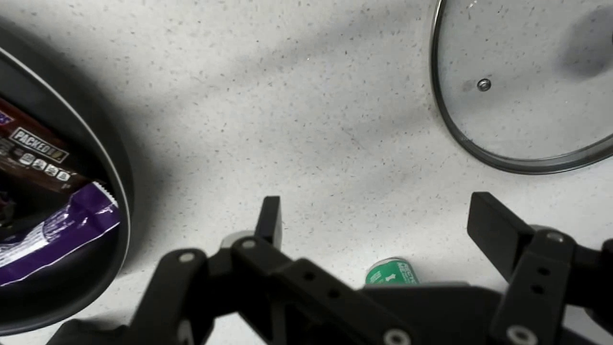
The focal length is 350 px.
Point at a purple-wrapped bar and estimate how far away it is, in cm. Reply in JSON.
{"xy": [32, 249], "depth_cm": 28.5}
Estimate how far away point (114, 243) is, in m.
0.305
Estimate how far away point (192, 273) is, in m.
0.098
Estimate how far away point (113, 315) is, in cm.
39.0
